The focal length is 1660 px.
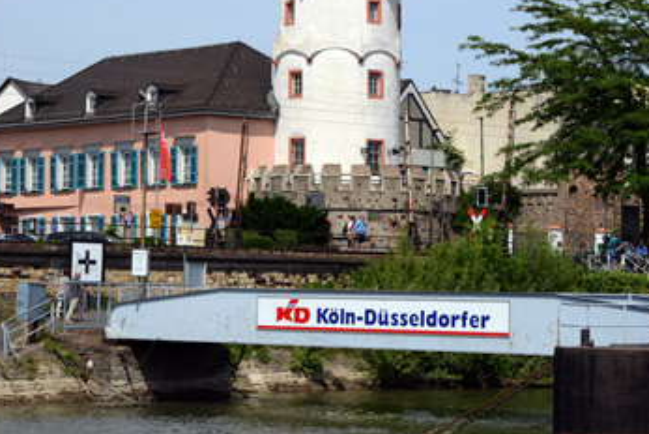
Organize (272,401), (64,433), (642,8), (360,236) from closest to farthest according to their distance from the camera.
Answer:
(64,433) < (272,401) < (642,8) < (360,236)

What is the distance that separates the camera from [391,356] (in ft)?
169

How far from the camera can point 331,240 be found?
243 feet

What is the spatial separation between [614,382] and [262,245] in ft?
104

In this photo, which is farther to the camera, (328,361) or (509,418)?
(328,361)

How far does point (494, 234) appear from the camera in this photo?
58.3m

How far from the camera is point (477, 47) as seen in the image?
64.2m

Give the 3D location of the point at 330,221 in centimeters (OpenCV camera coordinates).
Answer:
(26, 21, 7570)

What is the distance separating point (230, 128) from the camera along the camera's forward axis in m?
80.2

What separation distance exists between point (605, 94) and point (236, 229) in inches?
662

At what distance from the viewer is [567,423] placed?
116 feet

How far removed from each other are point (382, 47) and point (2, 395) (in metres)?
40.3

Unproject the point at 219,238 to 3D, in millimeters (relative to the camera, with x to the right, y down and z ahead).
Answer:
(-4355, 892, 69707)

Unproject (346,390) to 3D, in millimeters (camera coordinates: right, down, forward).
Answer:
(702, 5374, 51901)

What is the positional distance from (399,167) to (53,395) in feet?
119

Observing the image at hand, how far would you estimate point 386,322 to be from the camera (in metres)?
39.5

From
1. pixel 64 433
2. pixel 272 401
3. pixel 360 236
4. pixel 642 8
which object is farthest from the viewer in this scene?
pixel 360 236

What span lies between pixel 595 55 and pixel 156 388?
25.0 m

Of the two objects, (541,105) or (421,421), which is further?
(541,105)

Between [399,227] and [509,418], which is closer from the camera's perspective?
[509,418]

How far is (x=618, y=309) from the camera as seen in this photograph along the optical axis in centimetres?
3805

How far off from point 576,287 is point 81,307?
1745 centimetres

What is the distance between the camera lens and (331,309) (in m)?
40.3
